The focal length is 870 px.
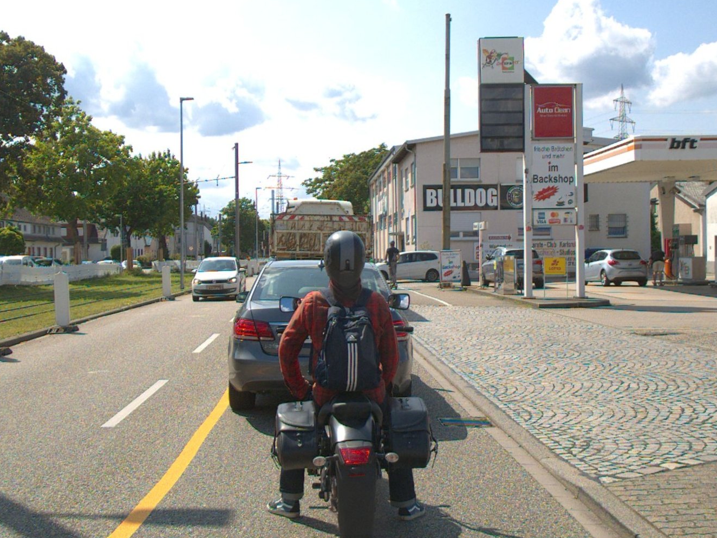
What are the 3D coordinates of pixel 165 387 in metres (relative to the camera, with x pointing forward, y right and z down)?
(10.13, -2.24, 1.31)

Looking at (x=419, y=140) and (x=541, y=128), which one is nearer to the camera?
(x=541, y=128)

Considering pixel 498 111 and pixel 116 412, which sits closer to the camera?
pixel 116 412

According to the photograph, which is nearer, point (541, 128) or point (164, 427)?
point (164, 427)

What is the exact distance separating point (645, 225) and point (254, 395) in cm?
5611

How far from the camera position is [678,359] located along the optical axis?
11.8 m

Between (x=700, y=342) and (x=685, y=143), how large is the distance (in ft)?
54.4

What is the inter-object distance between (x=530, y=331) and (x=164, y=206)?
61.1m

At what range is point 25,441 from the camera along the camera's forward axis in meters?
7.40

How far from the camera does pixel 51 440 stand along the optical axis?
729cm

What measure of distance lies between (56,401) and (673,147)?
79.6ft

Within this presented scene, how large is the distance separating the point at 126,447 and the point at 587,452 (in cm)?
366

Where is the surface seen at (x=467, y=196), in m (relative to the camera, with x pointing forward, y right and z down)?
(49.93, 6.17, -3.92)

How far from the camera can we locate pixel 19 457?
22.1 ft

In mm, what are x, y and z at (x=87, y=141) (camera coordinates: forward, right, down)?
(57193, -17867, -8038)

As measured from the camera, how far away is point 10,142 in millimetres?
43454

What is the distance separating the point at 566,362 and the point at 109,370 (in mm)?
6232

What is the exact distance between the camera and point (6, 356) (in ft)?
46.7

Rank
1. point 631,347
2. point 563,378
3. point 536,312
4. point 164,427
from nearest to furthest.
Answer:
point 164,427
point 563,378
point 631,347
point 536,312

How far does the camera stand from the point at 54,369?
40.0ft

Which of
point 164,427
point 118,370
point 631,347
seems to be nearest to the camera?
point 164,427

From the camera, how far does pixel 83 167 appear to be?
56.4 m

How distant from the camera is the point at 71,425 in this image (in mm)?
7976
